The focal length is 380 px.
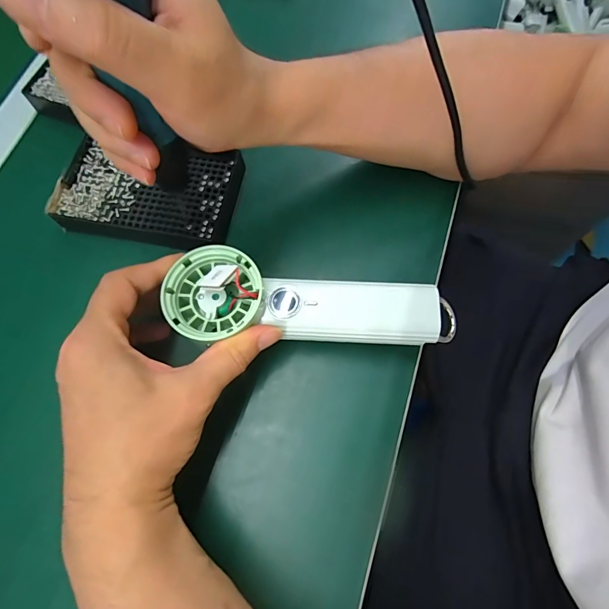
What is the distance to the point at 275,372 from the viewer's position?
0.28m

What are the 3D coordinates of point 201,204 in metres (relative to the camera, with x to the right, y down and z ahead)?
(-0.084, -0.081, 0.308)

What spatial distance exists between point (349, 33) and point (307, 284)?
373mm

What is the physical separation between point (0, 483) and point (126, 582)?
0.795 feet

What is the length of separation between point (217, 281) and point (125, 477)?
11.3 centimetres

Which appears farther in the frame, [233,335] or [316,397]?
[316,397]

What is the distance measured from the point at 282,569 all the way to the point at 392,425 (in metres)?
0.12

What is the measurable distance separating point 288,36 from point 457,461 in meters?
0.53

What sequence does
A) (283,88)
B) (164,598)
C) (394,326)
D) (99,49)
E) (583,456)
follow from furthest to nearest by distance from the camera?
(583,456) → (394,326) → (283,88) → (164,598) → (99,49)

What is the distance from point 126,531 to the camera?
0.576 ft

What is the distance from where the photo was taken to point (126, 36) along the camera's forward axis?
144 mm

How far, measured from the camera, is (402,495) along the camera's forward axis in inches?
15.76

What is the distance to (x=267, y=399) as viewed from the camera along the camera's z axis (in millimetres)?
269

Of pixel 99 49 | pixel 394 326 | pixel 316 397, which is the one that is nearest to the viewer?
pixel 99 49

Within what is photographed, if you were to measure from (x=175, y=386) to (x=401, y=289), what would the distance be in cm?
15.0

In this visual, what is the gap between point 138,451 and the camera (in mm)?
186

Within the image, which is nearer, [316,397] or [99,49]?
[99,49]

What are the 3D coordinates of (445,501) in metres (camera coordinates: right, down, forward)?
(0.145, 0.203, 0.393)

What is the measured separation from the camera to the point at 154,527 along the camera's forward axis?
0.18m

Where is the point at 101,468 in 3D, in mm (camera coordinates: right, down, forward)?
(-97, 78, 181)

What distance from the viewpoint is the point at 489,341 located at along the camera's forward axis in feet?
1.33

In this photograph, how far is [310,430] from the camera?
266mm

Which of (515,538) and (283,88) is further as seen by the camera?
(515,538)
